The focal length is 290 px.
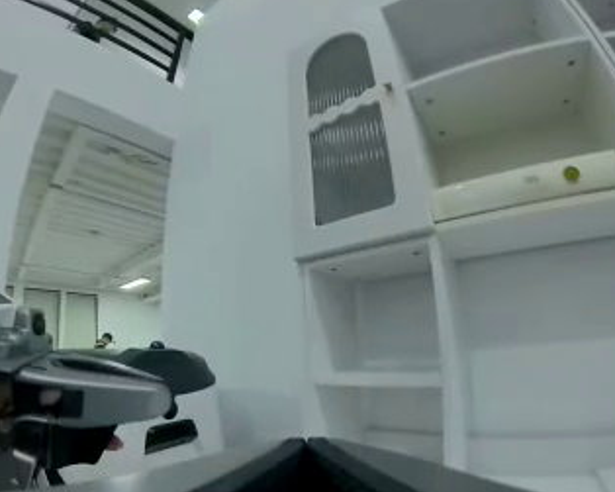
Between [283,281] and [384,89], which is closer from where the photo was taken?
[384,89]

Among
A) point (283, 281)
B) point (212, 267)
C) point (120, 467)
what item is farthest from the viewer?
point (212, 267)

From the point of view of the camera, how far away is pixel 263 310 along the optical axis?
3.352 feet

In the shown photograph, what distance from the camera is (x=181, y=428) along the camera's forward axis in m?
0.673

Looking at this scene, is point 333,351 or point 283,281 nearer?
point 333,351

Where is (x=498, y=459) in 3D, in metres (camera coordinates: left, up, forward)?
(-0.438, -0.463, 0.490)

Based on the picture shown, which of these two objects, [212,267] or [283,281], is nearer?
[283,281]

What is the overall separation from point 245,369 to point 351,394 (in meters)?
0.494

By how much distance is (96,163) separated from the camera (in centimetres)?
211.4

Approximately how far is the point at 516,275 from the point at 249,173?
1022 millimetres

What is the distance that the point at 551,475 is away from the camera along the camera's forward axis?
1.341ft

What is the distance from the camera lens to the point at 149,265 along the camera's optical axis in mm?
4464

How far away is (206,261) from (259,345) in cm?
50.6

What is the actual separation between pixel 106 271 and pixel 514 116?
5.663m

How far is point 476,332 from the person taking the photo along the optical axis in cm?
61.0

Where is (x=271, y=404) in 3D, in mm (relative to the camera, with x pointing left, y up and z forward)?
(124, -536, 908)

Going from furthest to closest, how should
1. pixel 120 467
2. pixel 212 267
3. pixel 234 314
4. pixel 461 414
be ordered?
pixel 212 267
pixel 234 314
pixel 120 467
pixel 461 414

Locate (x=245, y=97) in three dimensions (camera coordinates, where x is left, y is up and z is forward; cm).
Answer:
(29.6, 73.4, 139.6)

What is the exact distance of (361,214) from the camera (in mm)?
565

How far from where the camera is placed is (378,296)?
0.767m

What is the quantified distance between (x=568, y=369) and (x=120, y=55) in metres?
2.463

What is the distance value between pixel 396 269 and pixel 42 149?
2619 mm

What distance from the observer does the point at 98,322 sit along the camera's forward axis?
4.872 meters
